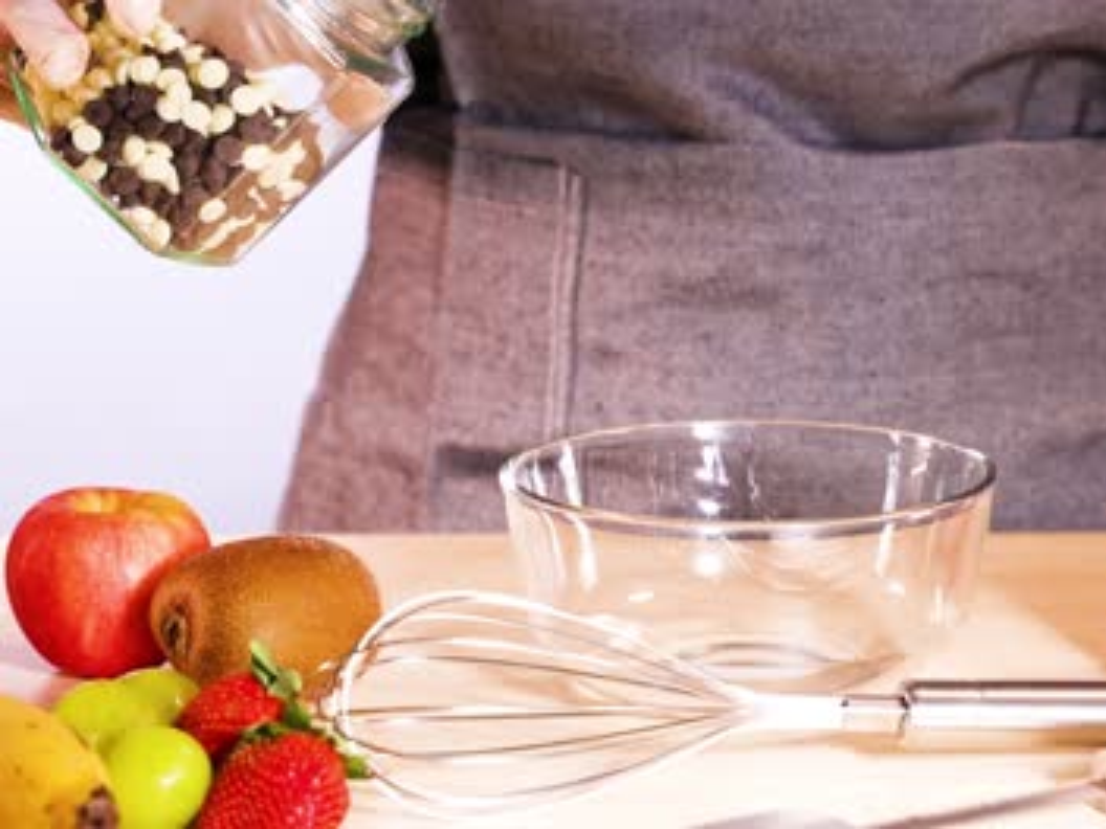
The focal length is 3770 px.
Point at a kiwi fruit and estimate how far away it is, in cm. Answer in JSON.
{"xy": [265, 607], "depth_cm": 107.0}
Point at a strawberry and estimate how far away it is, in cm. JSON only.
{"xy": [243, 704], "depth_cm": 99.8}
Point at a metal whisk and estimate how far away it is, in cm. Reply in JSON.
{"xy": [661, 704], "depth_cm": 106.7}
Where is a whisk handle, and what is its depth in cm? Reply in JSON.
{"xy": [1069, 711], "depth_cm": 103.6}
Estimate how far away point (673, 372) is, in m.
1.412
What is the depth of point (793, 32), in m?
1.384
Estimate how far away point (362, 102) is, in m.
1.116
